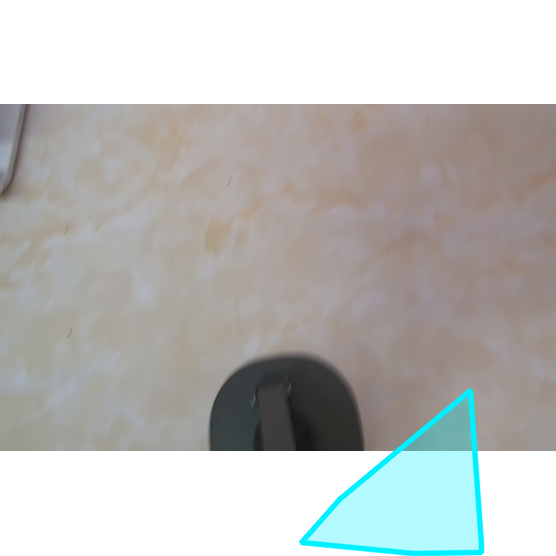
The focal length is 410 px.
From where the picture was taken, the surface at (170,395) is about 23.4 cm away.
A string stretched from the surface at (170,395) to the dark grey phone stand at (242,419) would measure 4.4 cm.
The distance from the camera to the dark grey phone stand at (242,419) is 22.1 cm.
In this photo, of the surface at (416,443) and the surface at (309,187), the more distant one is the surface at (309,187).
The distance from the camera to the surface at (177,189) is 25.8 cm.
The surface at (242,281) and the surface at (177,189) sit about 7.1 cm from each other.
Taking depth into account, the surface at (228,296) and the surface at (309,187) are 8.0 cm apart.
